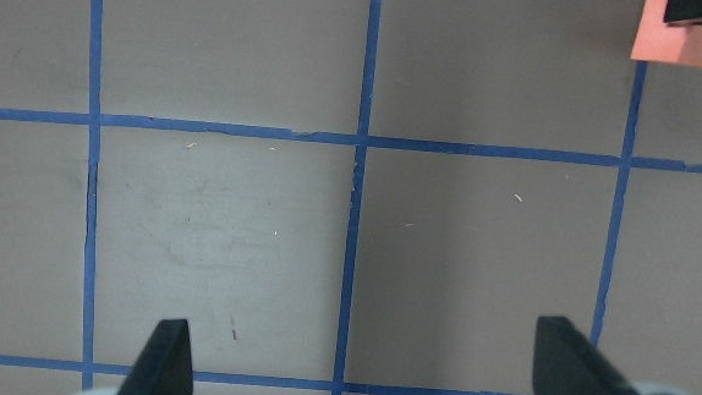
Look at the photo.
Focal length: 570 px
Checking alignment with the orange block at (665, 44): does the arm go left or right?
Pretty sure it's right.
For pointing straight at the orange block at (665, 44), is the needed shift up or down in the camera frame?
Up from the camera's view.
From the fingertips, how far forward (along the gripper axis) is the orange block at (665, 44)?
295mm ahead.
